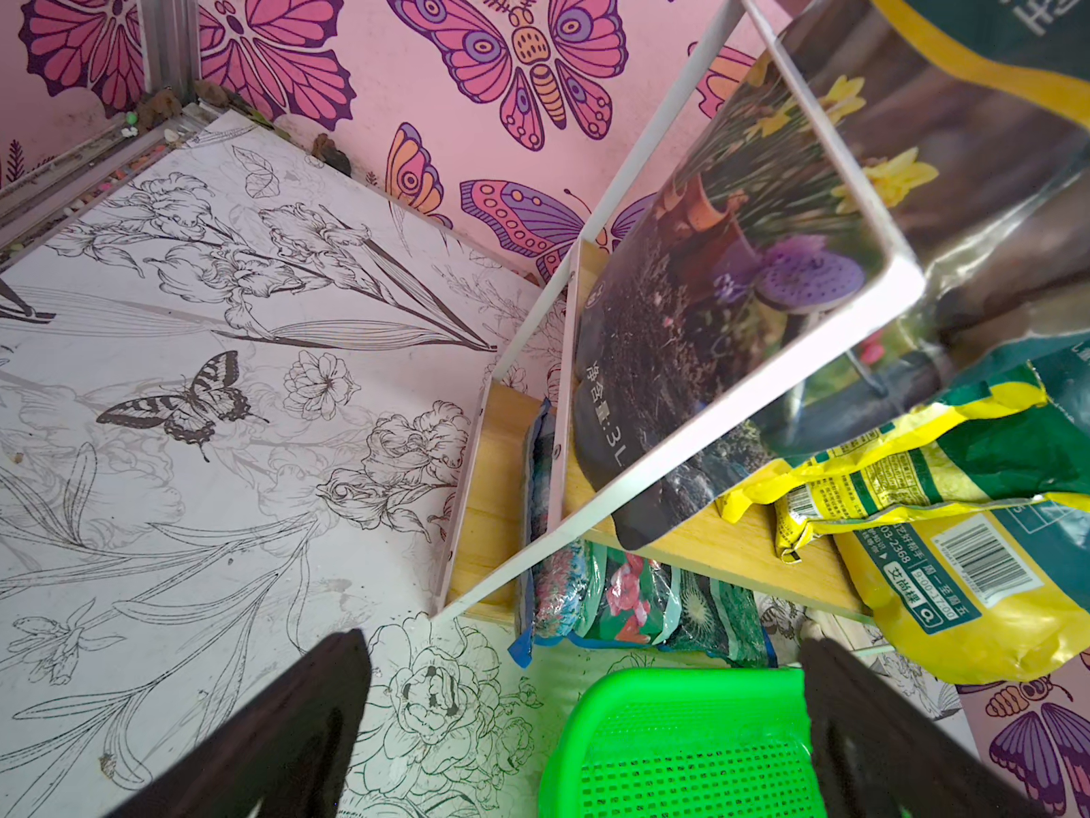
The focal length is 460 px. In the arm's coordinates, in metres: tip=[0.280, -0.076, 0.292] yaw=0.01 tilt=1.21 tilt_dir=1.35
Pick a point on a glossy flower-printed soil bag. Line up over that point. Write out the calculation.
Glossy flower-printed soil bag: at (1048, 131)
Going straight down, the gripper lands at: (343, 750)
Error right in the picture: about 0.067 m
Error up in the picture: about 0.097 m
Picture right, in the arm's axes = (cos(yaw), sin(yaw)) = (cos(0.01), sin(0.01)) = (1.000, 0.010)
Picture up, in the arm's axes = (-sin(yaw), cos(yaw)) = (-0.010, 1.000)
Move = error right * picture right + error up * picture up = 0.067 * (1.000, 0.010) + 0.097 * (-0.010, 1.000) = (0.066, 0.098) m
Goal = tip + move = (0.280, -0.076) + (0.066, 0.098) = (0.346, 0.022) m
Length of the move = sqrt(0.066^2 + 0.098^2) = 0.118 m
Lined up to begin with (within 0.02 m)? 0.118 >= 0.02, so no
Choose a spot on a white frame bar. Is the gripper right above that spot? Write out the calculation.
White frame bar: at (893, 291)
Going straight down, the gripper lands at: (343, 750)
Error right in the picture: about 0.039 m
Error up in the picture: about 0.062 m
Picture right, in the arm's axes = (cos(yaw), sin(yaw)) = (cos(0.01), sin(0.01)) = (1.000, 0.010)
Picture up, in the arm's axes = (-sin(yaw), cos(yaw)) = (-0.010, 1.000)
Move = error right * picture right + error up * picture up = 0.039 * (1.000, 0.010) + 0.062 * (-0.010, 1.000) = (0.038, 0.062) m
Goal = tip + move = (0.280, -0.076) + (0.038, 0.062) = (0.318, -0.014) m
Length of the move = sqrt(0.038^2 + 0.062^2) = 0.073 m
Lined up (within 0.02 m)? 0.073 >= 0.02, so no
